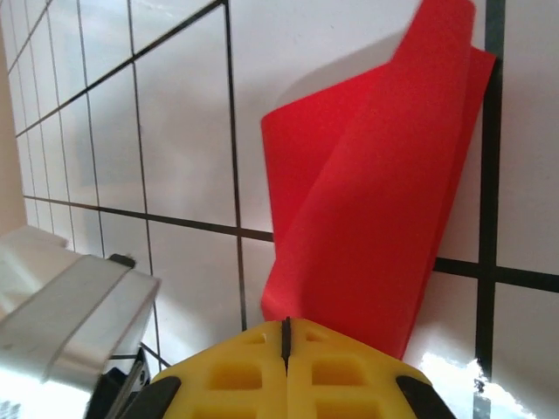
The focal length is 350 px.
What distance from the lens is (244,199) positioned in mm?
150

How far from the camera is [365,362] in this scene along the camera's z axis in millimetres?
68

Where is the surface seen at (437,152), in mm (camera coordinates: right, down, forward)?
(38, -15, 82)

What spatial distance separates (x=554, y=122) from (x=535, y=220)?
21mm

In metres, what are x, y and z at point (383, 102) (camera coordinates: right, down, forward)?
(0.026, -0.028, 0.087)

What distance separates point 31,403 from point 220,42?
0.463 feet

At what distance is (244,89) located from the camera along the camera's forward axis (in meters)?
0.14

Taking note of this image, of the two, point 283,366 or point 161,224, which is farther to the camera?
point 161,224

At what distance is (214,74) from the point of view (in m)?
0.15

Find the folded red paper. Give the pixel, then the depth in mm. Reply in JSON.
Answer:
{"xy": [367, 193], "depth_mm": 91}

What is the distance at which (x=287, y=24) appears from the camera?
0.12 m

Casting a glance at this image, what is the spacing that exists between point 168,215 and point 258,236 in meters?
0.08

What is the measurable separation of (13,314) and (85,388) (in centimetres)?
2.2

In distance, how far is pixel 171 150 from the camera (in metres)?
0.19

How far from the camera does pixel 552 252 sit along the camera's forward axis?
7.5 centimetres

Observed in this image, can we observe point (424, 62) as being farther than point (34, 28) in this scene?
No

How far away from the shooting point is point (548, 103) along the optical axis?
2.83 inches

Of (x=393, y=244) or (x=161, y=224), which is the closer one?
(x=393, y=244)
